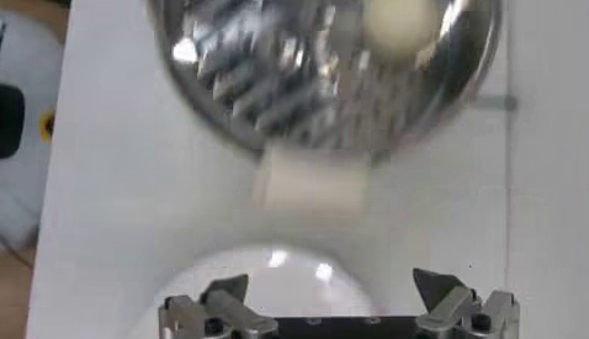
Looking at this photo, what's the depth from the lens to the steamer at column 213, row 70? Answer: Roughly 36.7 centimetres
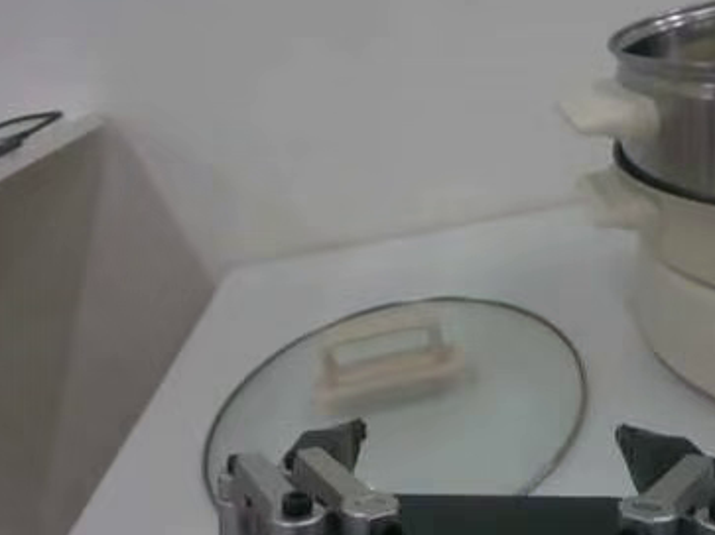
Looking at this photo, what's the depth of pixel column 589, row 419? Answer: Roughly 40.8 centimetres
